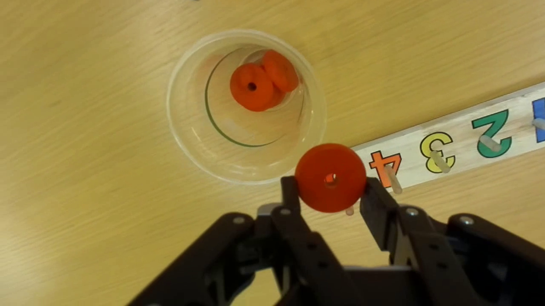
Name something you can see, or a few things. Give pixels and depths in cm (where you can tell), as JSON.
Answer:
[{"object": "orange-red circle", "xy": [330, 182], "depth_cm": 16.1}, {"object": "transparent cup", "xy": [187, 131]}]

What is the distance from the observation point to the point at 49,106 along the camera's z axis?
12.23 inches

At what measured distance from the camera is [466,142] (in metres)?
0.274

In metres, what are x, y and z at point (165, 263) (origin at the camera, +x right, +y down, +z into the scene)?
(-0.134, 0.135, 0.389)

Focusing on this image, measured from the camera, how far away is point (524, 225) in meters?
0.305

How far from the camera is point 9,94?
0.310 meters

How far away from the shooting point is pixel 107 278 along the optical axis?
40.9 centimetres

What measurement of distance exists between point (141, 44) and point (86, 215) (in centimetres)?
21.8

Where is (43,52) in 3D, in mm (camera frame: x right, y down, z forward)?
(-212, -95, 288)

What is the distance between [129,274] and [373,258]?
30.5 cm

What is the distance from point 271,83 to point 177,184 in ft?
0.529

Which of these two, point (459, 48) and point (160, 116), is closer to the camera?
point (459, 48)

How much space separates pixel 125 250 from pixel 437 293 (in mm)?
390

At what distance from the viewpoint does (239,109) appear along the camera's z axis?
29.5 cm

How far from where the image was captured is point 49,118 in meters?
0.317

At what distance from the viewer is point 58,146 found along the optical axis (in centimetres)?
33.0

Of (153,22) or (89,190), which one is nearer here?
(153,22)

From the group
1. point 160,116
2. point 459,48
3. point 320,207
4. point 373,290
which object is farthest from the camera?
point 160,116
